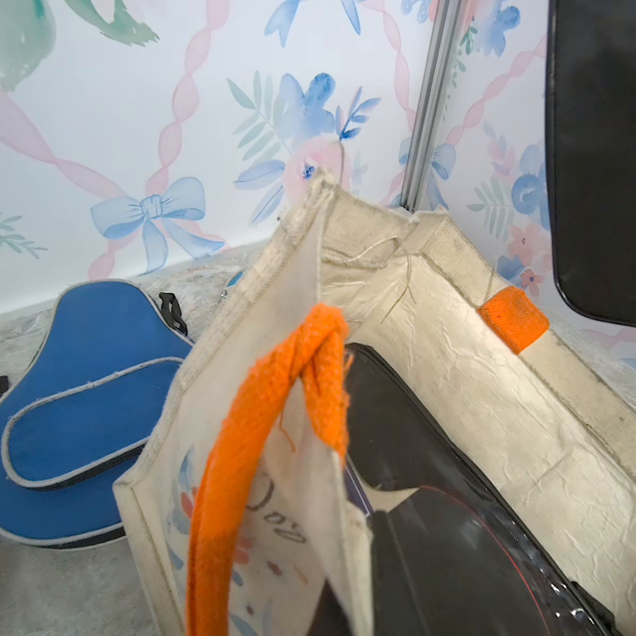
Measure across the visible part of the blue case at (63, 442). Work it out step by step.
True size ~ 27.1 cm
Endpoints: (27, 543), (122, 281)
Size in pixels = sqrt((122 - 27)**2 + (543 - 281)**2) = 279 px
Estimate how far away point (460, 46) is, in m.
0.612
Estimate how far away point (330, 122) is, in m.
0.585
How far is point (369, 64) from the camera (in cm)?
57.2
